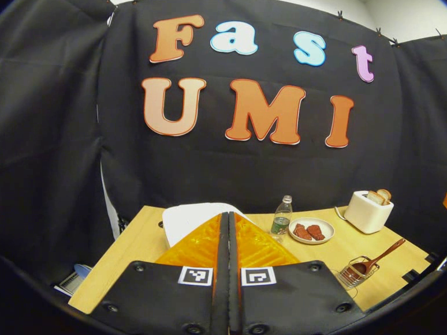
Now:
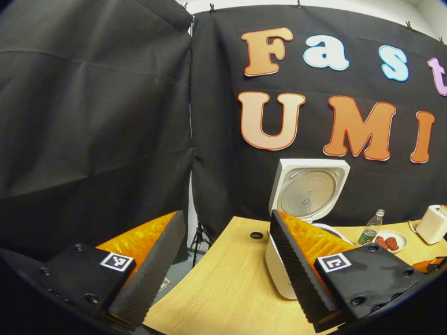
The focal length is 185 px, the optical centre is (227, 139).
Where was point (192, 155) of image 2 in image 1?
[99, 144]
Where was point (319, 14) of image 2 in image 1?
[239, 2]
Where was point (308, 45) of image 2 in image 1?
[217, 31]
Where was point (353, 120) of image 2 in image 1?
[256, 104]
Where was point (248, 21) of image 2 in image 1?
[165, 10]
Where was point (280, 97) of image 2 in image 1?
[181, 82]
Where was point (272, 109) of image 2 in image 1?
[173, 94]
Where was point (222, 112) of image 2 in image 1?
[129, 100]
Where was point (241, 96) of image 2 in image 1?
[144, 83]
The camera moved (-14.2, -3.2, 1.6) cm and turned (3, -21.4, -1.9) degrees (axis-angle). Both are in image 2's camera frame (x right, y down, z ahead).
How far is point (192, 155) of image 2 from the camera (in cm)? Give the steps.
In image 1: (99, 144)
Lens distortion: too large to triangulate
Depth ≈ 102.7 cm
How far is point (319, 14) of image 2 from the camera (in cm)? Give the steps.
In image 1: (239, 2)
Lens distortion: too large to triangulate
Depth ≈ 69.4 cm
